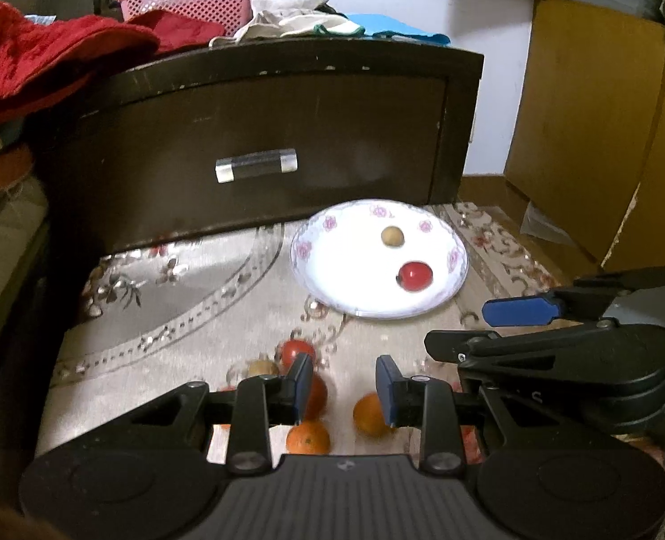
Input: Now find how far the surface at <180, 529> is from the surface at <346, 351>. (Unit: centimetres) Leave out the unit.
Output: 25.2
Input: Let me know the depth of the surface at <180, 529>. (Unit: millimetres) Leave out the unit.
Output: 37
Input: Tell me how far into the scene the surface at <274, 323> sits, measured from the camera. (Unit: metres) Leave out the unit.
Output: 0.308
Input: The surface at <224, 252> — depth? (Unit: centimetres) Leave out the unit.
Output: 38.0
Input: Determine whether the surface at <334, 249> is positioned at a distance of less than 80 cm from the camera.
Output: yes
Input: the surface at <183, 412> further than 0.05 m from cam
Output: yes
